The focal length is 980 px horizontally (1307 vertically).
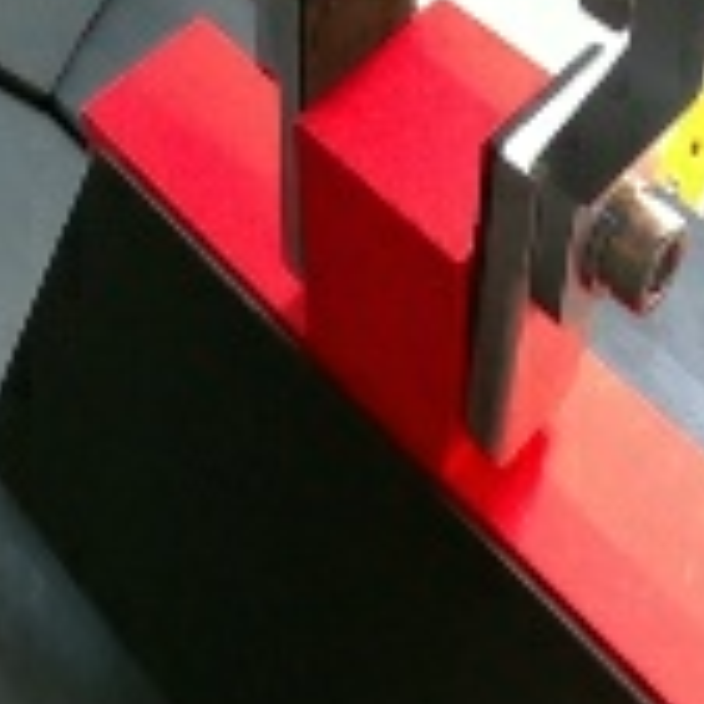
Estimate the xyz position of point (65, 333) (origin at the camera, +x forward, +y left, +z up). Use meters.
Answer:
(0.176, 0.051, 0.002)

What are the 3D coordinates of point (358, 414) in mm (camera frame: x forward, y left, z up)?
(148, -1, -7)

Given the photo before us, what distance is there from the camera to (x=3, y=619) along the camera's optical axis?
0.480ft

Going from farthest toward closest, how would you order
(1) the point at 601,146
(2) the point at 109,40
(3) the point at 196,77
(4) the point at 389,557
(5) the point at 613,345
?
(2) the point at 109,40, (5) the point at 613,345, (3) the point at 196,77, (4) the point at 389,557, (1) the point at 601,146

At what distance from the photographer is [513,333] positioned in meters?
0.120

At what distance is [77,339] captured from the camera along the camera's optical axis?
0.574 ft

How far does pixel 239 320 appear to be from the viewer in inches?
6.26

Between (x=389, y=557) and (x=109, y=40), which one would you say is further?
(x=109, y=40)

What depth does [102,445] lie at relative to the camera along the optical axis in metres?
0.170

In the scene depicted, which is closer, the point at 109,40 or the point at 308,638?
the point at 308,638

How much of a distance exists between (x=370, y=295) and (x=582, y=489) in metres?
0.038

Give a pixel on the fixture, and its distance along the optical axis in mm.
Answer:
[308,638], 146 mm

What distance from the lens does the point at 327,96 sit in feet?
0.452

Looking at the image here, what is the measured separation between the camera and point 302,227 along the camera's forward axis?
14.6 cm

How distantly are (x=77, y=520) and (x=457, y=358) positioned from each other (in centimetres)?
7.7

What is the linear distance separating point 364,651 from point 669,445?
0.170ft

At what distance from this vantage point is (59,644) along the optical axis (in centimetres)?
15.1

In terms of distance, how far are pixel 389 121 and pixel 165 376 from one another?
2.11 inches
